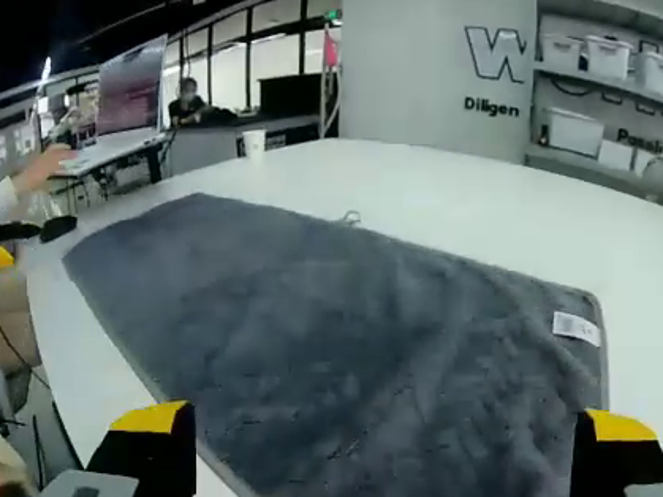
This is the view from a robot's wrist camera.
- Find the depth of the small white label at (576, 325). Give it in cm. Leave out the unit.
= 24.6
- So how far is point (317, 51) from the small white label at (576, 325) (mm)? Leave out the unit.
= 4151
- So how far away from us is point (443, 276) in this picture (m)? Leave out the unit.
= 0.337
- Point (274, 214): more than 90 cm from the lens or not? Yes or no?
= no
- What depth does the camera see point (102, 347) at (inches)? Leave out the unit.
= 10.2
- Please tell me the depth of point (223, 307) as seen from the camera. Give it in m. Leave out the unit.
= 0.305
